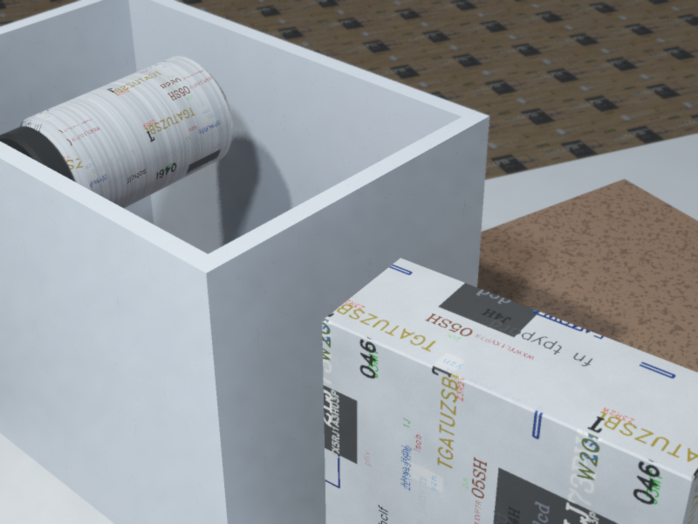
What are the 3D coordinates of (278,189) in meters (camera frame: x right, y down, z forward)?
(-0.045, -0.047, 0.740)

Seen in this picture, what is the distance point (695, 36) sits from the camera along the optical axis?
3647 millimetres

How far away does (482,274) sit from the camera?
820mm

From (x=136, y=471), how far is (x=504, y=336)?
9.46 inches

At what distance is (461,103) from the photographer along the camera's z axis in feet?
10.63

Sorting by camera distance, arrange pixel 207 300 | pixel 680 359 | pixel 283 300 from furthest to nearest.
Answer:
pixel 680 359 > pixel 283 300 > pixel 207 300

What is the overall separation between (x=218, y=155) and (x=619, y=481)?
1.139 ft

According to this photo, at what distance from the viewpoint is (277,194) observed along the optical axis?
743mm

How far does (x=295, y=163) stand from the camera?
71.8cm

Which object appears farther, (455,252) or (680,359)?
(680,359)

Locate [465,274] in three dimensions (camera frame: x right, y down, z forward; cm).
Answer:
(6.6, 0.7, 65.1)

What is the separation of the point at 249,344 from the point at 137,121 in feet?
0.56

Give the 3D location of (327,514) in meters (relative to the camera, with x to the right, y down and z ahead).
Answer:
(-0.010, 0.120, 0.543)

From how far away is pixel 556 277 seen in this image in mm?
817

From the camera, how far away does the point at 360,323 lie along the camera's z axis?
478 mm

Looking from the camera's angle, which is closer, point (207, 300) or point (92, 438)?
point (207, 300)

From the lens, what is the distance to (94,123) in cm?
61.8

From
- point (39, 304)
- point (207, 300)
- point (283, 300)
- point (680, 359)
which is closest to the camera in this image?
point (207, 300)

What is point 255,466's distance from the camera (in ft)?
1.85

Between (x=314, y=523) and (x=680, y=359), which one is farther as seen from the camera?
(x=680, y=359)

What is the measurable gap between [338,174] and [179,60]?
0.12 m

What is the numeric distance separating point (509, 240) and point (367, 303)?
386 mm

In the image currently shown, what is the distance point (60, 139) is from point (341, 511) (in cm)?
24.5
